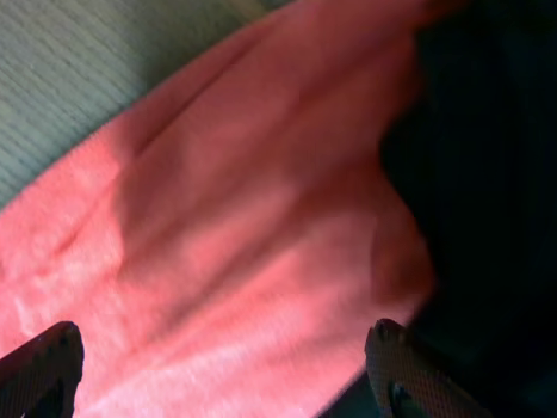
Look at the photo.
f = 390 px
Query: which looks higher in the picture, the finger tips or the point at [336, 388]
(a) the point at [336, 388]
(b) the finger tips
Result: b
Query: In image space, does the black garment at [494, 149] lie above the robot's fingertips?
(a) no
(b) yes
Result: b
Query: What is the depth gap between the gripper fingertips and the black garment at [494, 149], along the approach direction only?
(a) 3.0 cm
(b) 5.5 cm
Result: a
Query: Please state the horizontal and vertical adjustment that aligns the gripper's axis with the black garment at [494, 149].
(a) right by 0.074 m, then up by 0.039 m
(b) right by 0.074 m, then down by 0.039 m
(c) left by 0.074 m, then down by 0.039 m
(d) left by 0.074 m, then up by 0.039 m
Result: a
